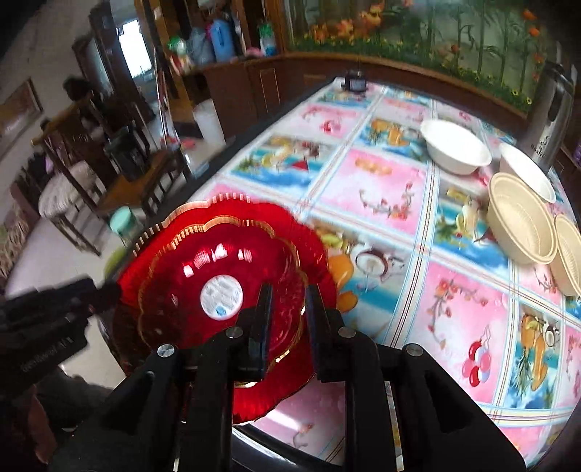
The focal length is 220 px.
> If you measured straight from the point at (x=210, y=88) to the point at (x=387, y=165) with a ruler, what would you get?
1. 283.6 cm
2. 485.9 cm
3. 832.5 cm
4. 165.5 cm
4.
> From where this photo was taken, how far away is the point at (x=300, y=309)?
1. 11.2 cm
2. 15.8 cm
2.
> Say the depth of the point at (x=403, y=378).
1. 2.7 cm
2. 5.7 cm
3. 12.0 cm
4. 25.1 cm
2.
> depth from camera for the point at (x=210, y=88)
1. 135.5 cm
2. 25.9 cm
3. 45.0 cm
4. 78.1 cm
1.
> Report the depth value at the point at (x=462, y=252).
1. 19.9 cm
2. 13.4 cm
1.
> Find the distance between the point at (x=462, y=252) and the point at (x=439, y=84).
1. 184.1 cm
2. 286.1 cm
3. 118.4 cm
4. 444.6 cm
3.
